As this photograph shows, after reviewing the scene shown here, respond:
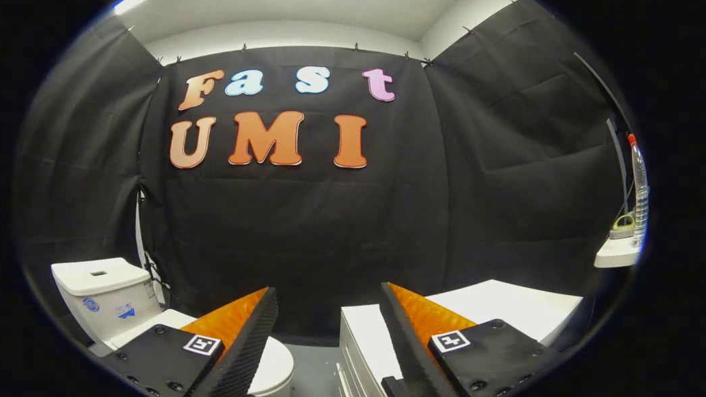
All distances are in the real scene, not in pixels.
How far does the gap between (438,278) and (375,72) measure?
144.4 centimetres

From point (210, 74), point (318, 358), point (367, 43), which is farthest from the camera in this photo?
point (367, 43)

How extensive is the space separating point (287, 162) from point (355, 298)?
0.863 meters

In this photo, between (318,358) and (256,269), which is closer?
(318,358)

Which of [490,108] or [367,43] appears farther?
[367,43]

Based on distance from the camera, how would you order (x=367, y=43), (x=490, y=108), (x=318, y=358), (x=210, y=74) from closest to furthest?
(x=318, y=358)
(x=490, y=108)
(x=210, y=74)
(x=367, y=43)

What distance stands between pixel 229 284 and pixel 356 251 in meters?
0.736

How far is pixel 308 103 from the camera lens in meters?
1.073

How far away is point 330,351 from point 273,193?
0.955m

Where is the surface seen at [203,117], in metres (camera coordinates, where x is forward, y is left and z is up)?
(0.991, 0.863, 0.555)

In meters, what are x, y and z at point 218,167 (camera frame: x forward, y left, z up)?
(0.993, 0.700, 0.191)

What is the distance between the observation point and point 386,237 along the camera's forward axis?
107.3 centimetres

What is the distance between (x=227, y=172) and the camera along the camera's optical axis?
99.8 centimetres

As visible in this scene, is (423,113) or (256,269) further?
(423,113)

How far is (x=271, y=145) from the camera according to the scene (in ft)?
3.371

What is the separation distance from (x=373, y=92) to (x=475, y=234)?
1043 millimetres

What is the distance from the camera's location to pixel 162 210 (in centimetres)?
101.2

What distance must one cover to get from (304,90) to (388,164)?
0.670m

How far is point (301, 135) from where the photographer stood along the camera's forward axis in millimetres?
1055

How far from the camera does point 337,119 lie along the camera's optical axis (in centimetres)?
108.6

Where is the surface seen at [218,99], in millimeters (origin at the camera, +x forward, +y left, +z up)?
(1010, 782, 689)

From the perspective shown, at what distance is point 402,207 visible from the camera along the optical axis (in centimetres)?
109.4

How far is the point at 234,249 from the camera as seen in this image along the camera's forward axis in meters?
0.993
